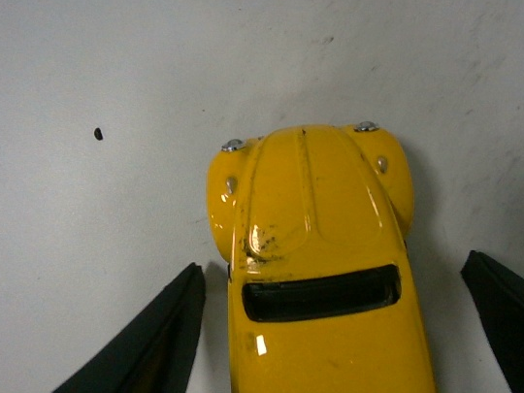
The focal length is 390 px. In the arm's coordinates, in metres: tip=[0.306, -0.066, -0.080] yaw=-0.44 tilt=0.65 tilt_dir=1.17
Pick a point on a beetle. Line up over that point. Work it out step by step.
Beetle: pixel (316, 226)
Going straight down, the gripper lands at: (317, 268)
Error right in the picture ≈ -0.002 m
Error up in the picture ≈ 0.011 m
Picture right, in the arm's axes = (cos(yaw), sin(yaw)) = (cos(-0.44), sin(-0.44)) = (0.905, -0.426)
Picture up, in the arm's axes = (-sin(yaw), cos(yaw)) = (0.426, 0.905)
Move = error right · picture right + error up · picture up = -0.002 · (0.905, -0.426) + 0.011 · (0.426, 0.905) = (0.003, 0.011) m
New position = tip + move = (0.306, -0.066) + (0.003, 0.011) = (0.309, -0.055) m
Length of the move = √(0.003² + 0.011²) = 0.011 m
Already lined up (within 0.02 m)? 0.011 < 0.02, so yes
